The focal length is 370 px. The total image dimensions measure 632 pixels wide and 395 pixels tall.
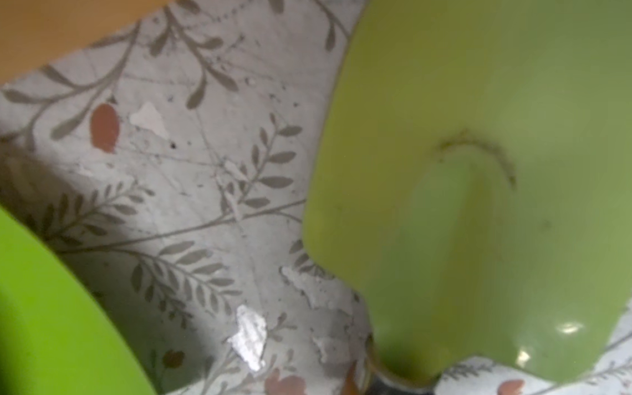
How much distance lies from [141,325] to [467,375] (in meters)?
0.094

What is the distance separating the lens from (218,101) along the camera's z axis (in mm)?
96

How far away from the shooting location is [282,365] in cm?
11.0

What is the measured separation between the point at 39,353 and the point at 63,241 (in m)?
0.028

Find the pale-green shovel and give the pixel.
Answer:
(508,118)

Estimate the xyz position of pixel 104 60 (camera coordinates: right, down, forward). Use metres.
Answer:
(-0.047, -0.029, 0.098)

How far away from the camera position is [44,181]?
4.19 inches

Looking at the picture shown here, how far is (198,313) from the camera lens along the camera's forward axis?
11.0cm

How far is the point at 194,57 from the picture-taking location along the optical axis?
94mm

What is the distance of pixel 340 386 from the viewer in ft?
0.357

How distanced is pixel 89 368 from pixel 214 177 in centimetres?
5.7

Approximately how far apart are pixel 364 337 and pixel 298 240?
32 millimetres

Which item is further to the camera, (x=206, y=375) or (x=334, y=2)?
(x=206, y=375)

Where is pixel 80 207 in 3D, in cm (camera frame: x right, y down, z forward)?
(-5.8, 0.3, 10.7)

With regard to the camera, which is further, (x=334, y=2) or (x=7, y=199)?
(x=7, y=199)

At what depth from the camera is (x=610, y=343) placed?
9.4 cm

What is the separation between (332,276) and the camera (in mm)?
102
